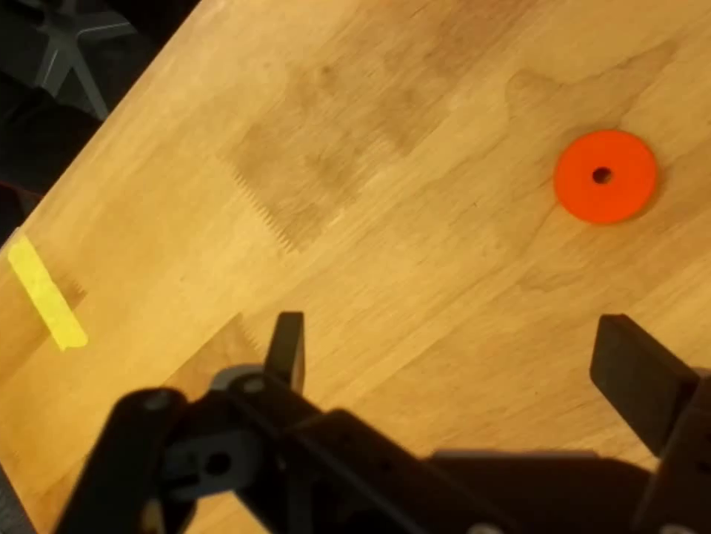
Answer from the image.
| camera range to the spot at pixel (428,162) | 26 cm |
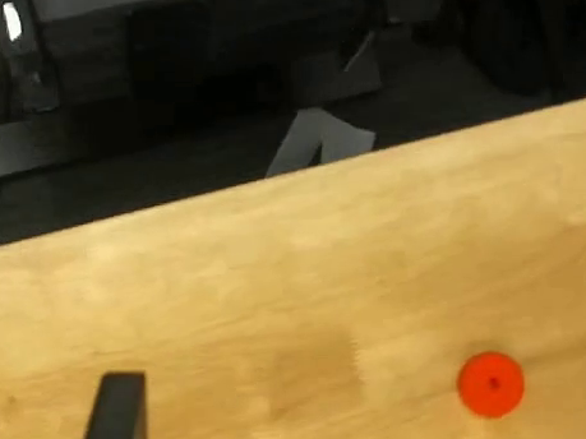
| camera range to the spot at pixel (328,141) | 133 cm |
